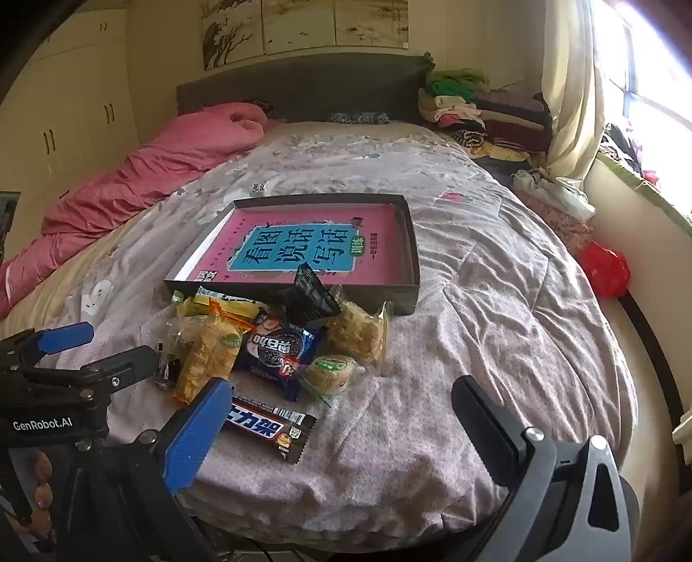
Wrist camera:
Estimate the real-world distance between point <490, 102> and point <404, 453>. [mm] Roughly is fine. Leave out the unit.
1983
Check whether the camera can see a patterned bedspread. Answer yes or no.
Yes
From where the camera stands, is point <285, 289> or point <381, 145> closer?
point <285, 289>
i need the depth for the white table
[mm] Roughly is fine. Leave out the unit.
Not found
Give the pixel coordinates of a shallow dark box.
<415, 259>
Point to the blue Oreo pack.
<277, 346>
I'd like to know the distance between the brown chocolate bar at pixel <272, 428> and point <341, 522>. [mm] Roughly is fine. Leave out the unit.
97
